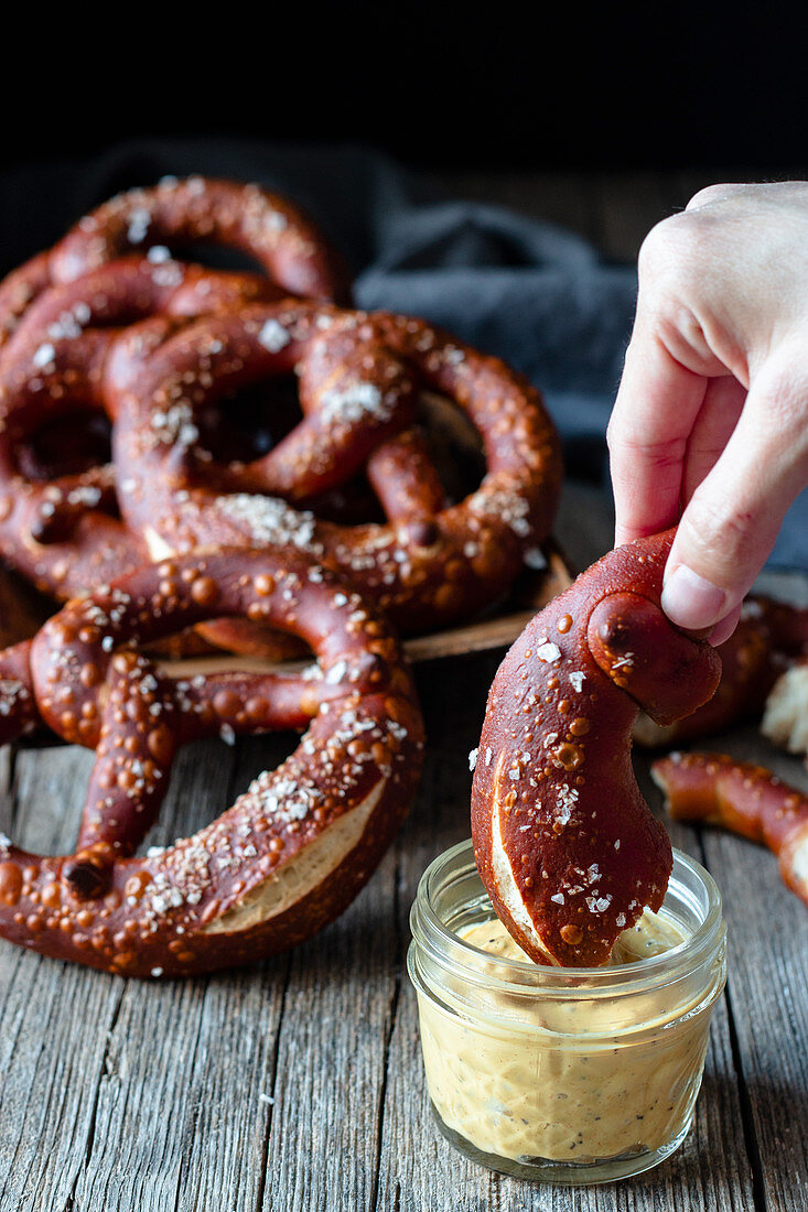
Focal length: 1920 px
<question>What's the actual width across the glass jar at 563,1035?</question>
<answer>Width-wise, the glass jar at 563,1035 comes in at 0.066 meters.</answer>
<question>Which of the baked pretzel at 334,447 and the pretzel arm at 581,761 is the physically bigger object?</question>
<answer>Of the baked pretzel at 334,447 and the pretzel arm at 581,761, the one you would call bigger is the baked pretzel.</answer>
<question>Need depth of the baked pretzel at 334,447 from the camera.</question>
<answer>The range from the camera to the baked pretzel at 334,447 is 0.604 meters.</answer>
